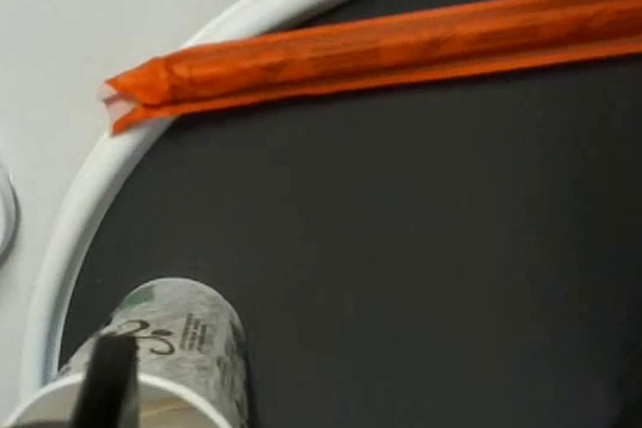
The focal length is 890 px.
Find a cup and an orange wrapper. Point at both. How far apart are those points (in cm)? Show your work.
Cup: pixel (171, 313), depth ≈ 33.3 cm
Orange wrapper: pixel (628, 17), depth ≈ 31.4 cm
Gap in the image plane ≈ 19.4 cm
Depth gap = 33.3 − 31.4 = 1.9 cm
Straight-line distance = √(gap in the image plane² + depth gap²) = √(19.4² + 1.9²) = 19.5 cm
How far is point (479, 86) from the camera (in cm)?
33.6
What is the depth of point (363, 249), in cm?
36.5
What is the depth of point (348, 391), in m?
0.392
